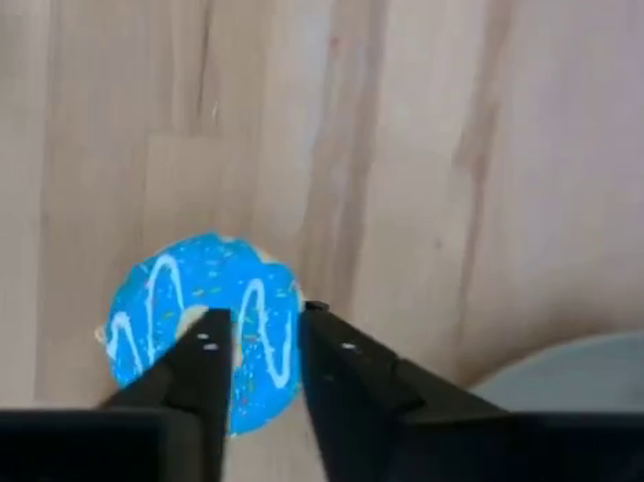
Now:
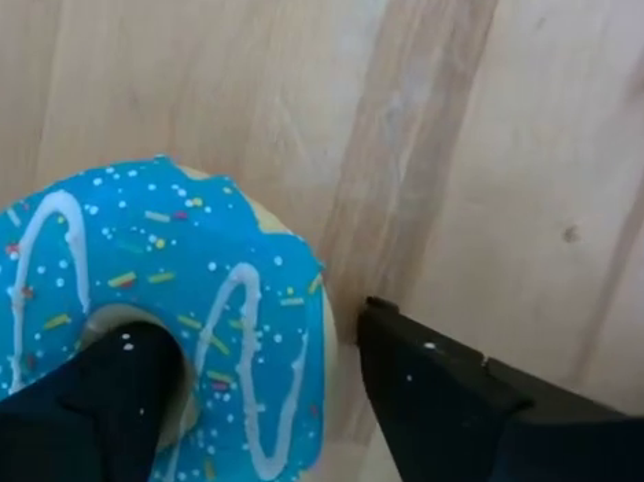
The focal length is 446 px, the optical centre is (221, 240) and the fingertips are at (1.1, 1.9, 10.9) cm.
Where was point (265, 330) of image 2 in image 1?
[269, 310]
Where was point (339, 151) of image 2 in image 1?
[301, 216]
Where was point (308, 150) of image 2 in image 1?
[285, 217]
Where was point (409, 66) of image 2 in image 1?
[333, 167]
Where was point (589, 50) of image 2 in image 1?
[428, 147]
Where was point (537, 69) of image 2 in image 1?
[402, 159]
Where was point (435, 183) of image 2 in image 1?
[357, 226]
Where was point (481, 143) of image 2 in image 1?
[379, 202]
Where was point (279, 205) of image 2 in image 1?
[271, 247]
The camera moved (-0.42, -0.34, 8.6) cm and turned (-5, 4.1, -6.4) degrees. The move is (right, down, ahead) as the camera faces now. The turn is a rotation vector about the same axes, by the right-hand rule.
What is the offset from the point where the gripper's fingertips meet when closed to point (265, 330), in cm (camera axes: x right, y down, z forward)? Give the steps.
In image 1: (269, 310)
Lens distortion: small
Without the rotation = (269, 310) rotated by (5, -4.1, 6.4) degrees = (231, 273)
Disparity in y = 273 - 330 = -57 px
Pixels from centre = 273 - 240 = 33 px
Depth = (focal length * move down - pixels from centre * move ahead) / disparity = (446 * (-0.34) - 33 * 8.6) / (-57) = (-151.64 - 283.8) / (-57) = -435.44 / (-57) = 7.6 cm
Right of the camera = (x - centre x) * depth / focal length = (265 - 221) * 7.6 / 446 = 0.7 cm
Down from the camera = (y - centre y) * depth / focal length = (330 - 240) * 7.6 / 446 = 1.5 cm
Offset = (right, down, depth) - fingertips = (0.7, 1.5, 7.6) - (1.1, 1.9, 10.9) = (-0.4, -0.4, -3.3) cm
Between the fingers? maybe
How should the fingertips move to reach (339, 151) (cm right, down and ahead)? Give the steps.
In image 1: (301, 216)
Lens distortion: small
Without the rotation = (301, 216) rotated by (5, -4.1, 6.4) degrees = (273, 185)
Disparity in x = 273 - 339 = -66 px
Pixels from centre = 273 - 221 = 52 px
Depth = (focal length * move right - pixels from centre * move ahead) / disparity = (446 * (-0.42) - 52 * 8.6) / (-66) = (-187.32 - 447.2) / (-66) = -634.52 / (-66) = 9.6 cm
Right of the camera = (x - centre x) * depth / focal length = (339 - 221) * 9.6 / 446 = 2.5 cm
Down from the camera = (y - centre y) * depth / focal length = (151 - 240) * 9.6 / 446 = -1.9 cm
Offset = (right, down, depth) - fingertips = (2.5, -1.9, 9.6) - (1.1, 1.9, 10.9) = (1.4, -3.8, -1.3) cm
Between the fingers? no
